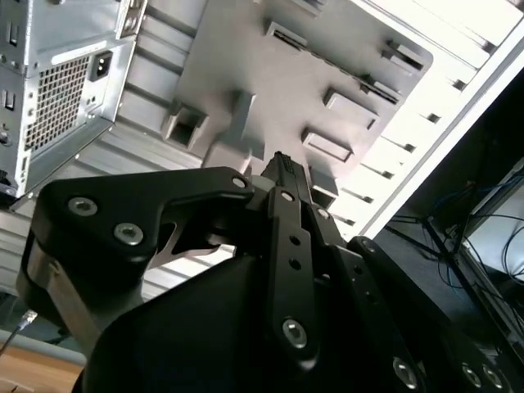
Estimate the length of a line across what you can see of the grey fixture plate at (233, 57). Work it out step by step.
True size ≈ 22.0 cm
Opposite edges: (185, 65), (405, 97)
Apparent size = √((405 - 185)² + (97 - 65)²) = 222 px
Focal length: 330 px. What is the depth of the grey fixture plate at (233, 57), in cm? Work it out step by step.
Distance from the camera = focal length · true size / apparent size = 330 · 22.0 / 222 = 32.7 cm
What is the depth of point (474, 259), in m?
1.165
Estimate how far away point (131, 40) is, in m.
0.305
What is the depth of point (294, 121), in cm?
35.0
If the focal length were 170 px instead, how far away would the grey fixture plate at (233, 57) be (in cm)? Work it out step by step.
Distance from the camera = focal length · true size / apparent size = 170 · 22.0 / 222 = 16.8 cm
